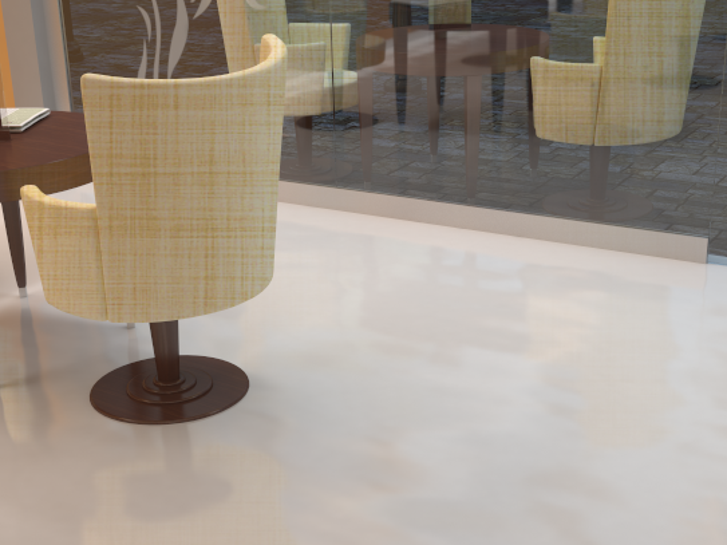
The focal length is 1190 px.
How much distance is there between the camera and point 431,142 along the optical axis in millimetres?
4955

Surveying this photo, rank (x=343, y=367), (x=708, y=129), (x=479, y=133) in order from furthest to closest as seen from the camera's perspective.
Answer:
(x=479, y=133), (x=708, y=129), (x=343, y=367)

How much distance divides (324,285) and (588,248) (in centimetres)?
109

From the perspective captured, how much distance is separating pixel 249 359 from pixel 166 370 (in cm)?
34

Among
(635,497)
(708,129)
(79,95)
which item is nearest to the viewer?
(635,497)

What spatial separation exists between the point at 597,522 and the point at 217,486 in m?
0.95

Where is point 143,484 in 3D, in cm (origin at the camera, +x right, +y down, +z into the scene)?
(-57, 54, 303)

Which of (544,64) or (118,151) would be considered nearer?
(118,151)

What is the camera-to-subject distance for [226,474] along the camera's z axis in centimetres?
306

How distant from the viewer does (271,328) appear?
400 cm

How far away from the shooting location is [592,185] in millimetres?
4650

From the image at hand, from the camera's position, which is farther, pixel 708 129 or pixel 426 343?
pixel 708 129

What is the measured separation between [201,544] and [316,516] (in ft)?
0.95

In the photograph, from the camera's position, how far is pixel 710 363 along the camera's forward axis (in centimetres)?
365

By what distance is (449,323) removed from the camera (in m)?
4.01

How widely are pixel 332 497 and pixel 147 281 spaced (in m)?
0.74

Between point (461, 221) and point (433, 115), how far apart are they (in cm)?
45

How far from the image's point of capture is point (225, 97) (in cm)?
298

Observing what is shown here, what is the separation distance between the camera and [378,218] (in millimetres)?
5154

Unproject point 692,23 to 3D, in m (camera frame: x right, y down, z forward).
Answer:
(1.17, -0.88, 4.28)

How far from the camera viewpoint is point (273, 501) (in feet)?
9.61

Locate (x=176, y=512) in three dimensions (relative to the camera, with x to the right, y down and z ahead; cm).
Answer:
(-46, 59, 289)

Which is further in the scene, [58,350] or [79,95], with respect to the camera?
[79,95]
